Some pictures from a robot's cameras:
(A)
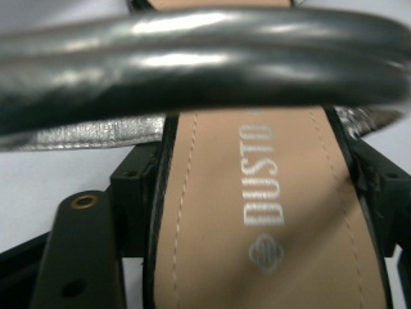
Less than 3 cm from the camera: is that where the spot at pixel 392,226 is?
No
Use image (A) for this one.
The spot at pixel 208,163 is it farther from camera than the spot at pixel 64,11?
No
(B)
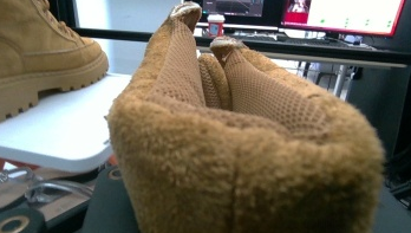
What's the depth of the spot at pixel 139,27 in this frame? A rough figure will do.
164 cm
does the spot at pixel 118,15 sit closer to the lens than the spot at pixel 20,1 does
No
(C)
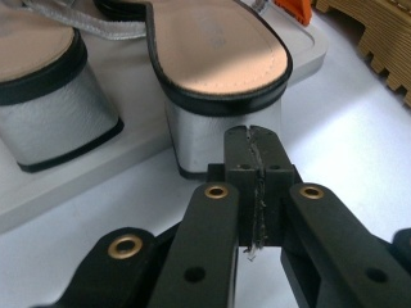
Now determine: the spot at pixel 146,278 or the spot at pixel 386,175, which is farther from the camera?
The spot at pixel 386,175
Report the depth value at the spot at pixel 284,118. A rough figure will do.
17 cm
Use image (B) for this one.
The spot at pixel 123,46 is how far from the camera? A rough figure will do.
171 cm
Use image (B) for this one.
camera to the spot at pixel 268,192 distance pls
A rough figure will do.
5 cm
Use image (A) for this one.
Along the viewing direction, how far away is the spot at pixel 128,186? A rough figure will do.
7 cm
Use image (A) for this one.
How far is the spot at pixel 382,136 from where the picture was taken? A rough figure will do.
13 cm
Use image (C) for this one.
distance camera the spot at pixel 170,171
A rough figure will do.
15 cm
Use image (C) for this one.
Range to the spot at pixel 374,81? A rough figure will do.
18 cm
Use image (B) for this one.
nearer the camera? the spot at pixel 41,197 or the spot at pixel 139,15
The spot at pixel 41,197
